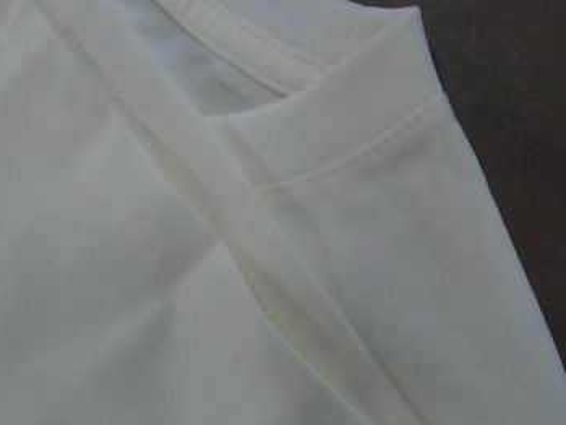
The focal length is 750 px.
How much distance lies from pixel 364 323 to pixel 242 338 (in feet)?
0.096

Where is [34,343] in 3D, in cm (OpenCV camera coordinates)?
(-6.2, 3.3, 19.1)

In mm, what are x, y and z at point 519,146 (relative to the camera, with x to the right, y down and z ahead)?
(54, -15, 169)

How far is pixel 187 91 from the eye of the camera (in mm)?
194

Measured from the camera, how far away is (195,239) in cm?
18.4

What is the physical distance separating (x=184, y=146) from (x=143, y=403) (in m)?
0.063

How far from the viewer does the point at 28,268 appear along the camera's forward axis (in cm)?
19.6

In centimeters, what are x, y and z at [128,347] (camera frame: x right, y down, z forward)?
(-3.7, 3.3, 18.4)

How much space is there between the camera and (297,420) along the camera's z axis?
16.8 centimetres

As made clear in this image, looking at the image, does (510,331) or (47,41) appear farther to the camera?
(47,41)

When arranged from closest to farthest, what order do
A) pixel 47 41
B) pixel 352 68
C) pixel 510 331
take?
1. pixel 510 331
2. pixel 352 68
3. pixel 47 41

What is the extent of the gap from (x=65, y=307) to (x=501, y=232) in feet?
0.355

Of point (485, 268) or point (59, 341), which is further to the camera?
point (59, 341)

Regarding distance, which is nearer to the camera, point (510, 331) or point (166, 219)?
point (510, 331)

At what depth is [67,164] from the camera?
7.81 inches

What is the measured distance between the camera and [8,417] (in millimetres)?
189

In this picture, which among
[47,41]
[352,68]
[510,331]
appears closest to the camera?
[510,331]

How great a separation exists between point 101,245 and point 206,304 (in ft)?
0.106

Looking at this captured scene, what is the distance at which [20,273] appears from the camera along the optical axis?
0.196m

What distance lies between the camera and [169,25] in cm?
20.1

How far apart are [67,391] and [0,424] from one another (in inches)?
0.78

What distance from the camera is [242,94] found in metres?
0.190

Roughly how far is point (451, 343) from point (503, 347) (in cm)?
1.1
